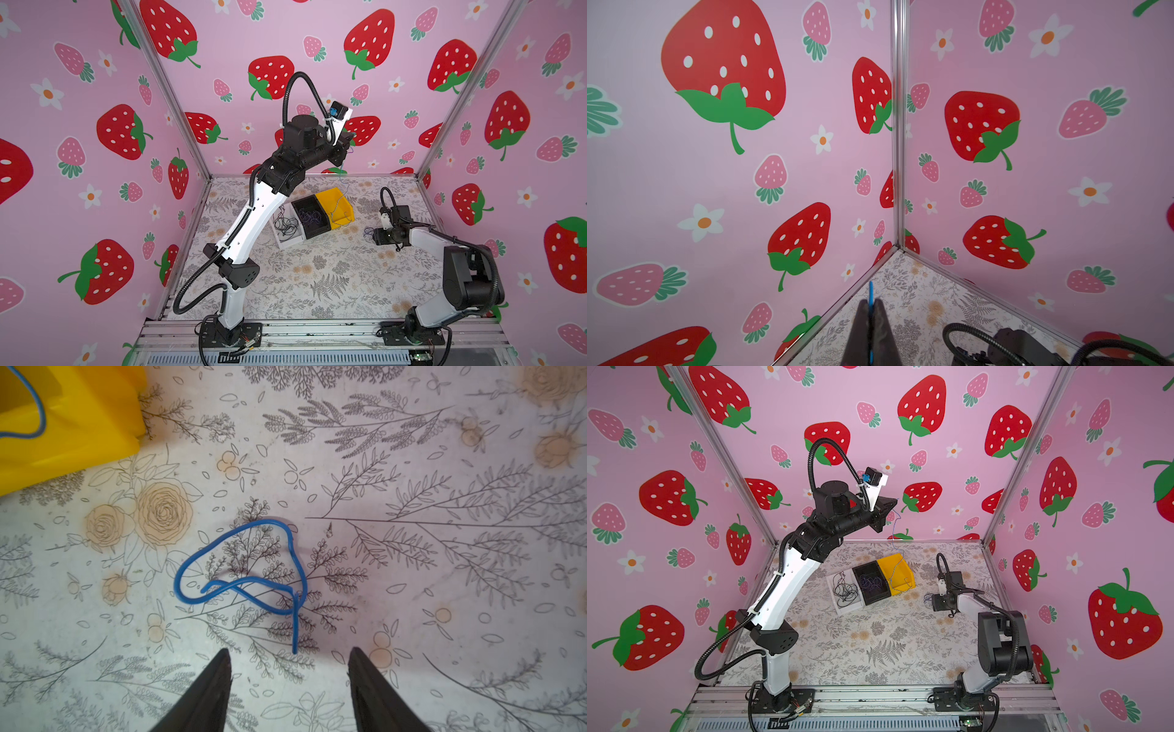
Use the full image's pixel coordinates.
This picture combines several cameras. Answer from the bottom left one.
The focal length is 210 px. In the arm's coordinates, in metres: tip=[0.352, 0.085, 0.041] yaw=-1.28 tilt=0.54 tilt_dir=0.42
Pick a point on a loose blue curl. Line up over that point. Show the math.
Loose blue curl: at (250, 580)
Where the gripper would land: (290, 643)
Error right in the picture ~ -0.025 m
Error up in the picture ~ 0.032 m
Picture right, in the arm's axes = (cos(yaw), sin(yaw)) = (cos(-1.28), sin(-1.28)) = (0.287, -0.958)
Picture up, in the arm's axes = (-sin(yaw), cos(yaw)) = (0.958, 0.287)
Move = error right * picture right + error up * picture up = -0.025 * (0.287, -0.958) + 0.032 * (0.958, 0.287) = (0.023, 0.033) m
Goal = tip + move = (0.352, 0.085) + (0.023, 0.033) = (0.375, 0.118) m
Distance to move = sqrt(0.023**2 + 0.033**2) = 0.040 m
Lined up to begin with (within 0.02 m)? 0.040 >= 0.02, so no
